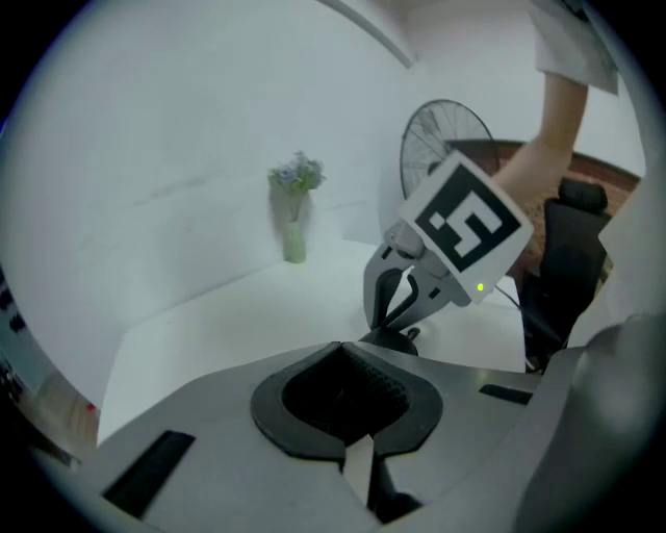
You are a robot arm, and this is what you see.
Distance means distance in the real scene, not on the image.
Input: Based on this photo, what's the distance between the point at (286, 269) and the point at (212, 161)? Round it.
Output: ~14 in
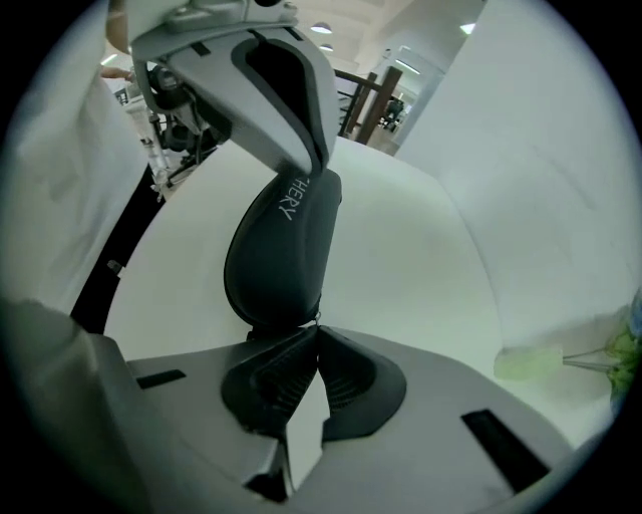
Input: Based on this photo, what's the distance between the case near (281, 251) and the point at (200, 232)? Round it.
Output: ~4 in
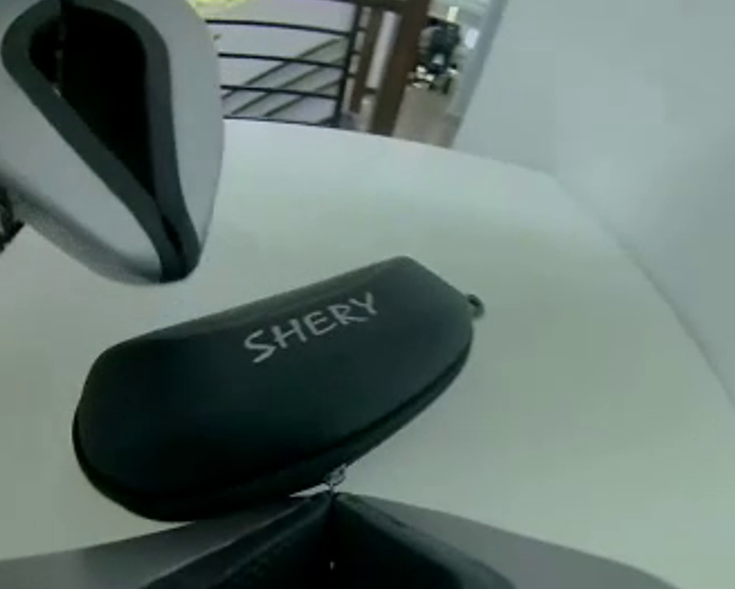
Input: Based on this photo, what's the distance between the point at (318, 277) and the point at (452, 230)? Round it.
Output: ~6 in
